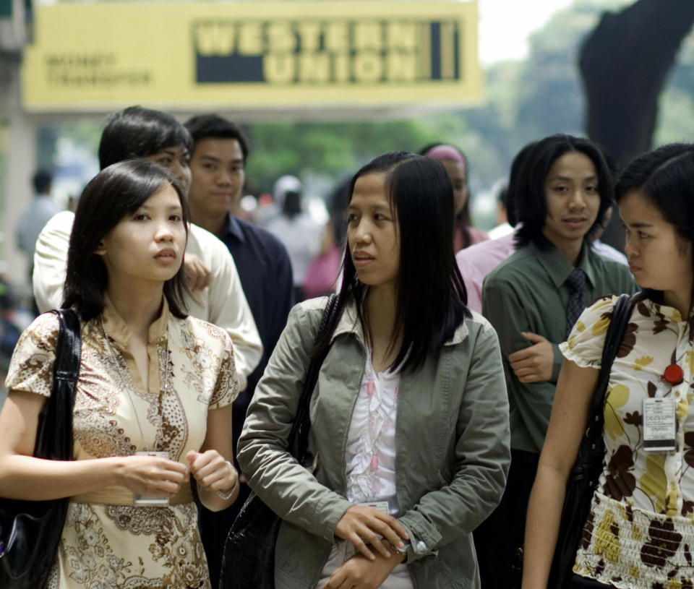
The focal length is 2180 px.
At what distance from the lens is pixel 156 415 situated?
5.98 meters

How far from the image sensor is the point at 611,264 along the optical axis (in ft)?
29.2

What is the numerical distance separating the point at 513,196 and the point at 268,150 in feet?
205

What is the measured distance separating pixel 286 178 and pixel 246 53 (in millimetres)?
9189

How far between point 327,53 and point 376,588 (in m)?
29.5

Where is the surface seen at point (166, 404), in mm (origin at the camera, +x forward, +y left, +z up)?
(6047, 501, -305)

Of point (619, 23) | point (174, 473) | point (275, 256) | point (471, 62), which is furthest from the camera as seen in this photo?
point (471, 62)

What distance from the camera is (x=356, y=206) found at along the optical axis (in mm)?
6156

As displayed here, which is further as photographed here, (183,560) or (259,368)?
(259,368)

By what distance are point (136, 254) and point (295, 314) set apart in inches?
19.5

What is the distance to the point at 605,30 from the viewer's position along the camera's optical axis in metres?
15.9

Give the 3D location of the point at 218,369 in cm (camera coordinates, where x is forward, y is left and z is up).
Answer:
(641, 38, -22)

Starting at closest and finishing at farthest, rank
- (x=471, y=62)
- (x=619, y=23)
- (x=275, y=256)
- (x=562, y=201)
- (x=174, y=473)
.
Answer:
(x=174, y=473), (x=562, y=201), (x=275, y=256), (x=619, y=23), (x=471, y=62)

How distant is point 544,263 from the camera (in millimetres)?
8469

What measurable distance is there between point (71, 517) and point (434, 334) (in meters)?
1.12

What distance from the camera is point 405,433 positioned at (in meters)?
5.79

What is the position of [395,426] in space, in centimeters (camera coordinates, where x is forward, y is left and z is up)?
(582, -13, -35)

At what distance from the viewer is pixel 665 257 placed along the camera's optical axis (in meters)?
5.94

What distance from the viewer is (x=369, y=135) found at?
78.8 metres

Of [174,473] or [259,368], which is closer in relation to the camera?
[174,473]

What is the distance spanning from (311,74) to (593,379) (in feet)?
94.0

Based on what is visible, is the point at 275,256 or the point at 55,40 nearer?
the point at 275,256

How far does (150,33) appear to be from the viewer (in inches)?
1374
